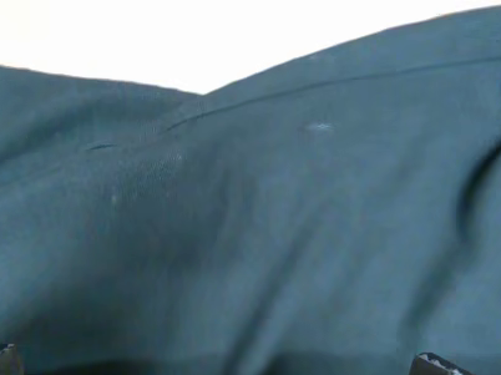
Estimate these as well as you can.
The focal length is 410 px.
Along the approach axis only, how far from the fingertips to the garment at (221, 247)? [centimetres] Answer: 8.6 centimetres.
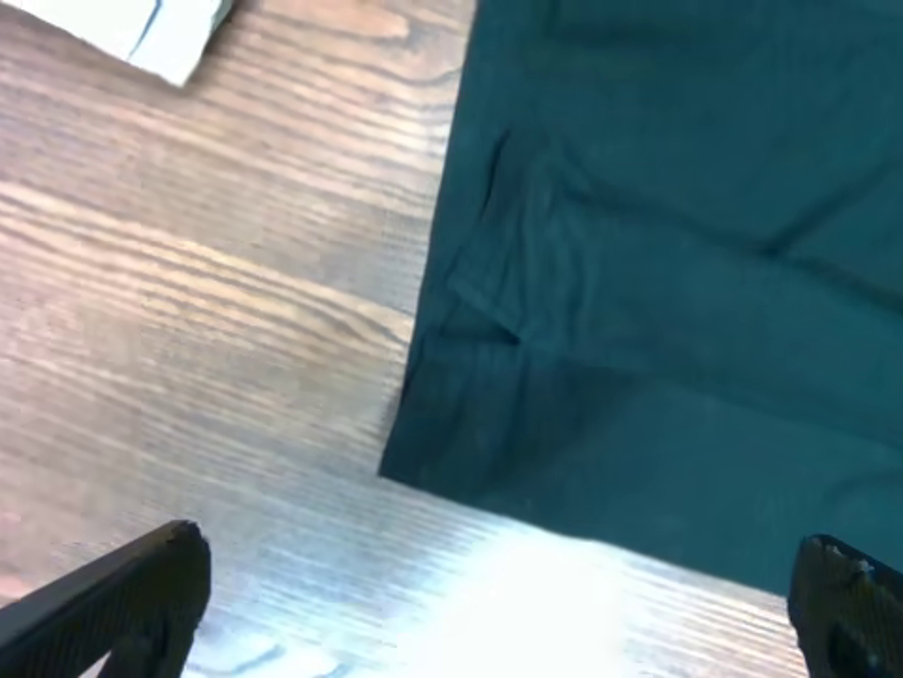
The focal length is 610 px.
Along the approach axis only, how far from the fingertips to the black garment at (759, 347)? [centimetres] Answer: 18.2 centimetres.
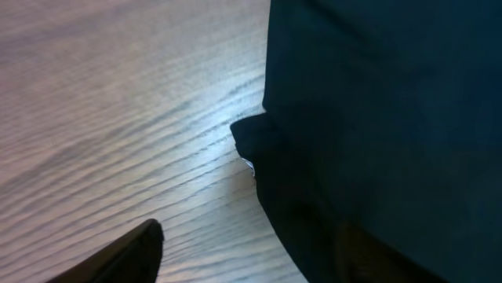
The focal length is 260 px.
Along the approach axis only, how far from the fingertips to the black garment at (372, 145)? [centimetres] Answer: 10.6 centimetres.
